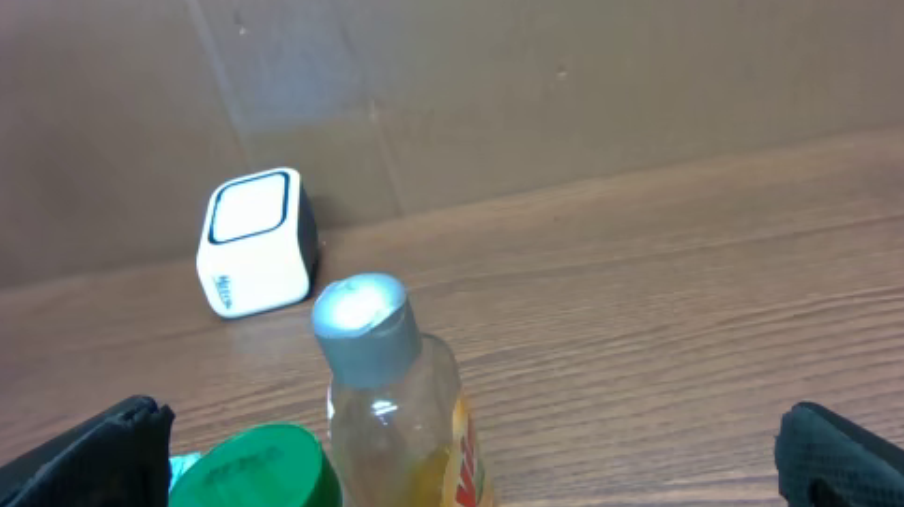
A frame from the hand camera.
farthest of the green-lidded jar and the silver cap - the green-lidded jar
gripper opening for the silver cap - 29mm
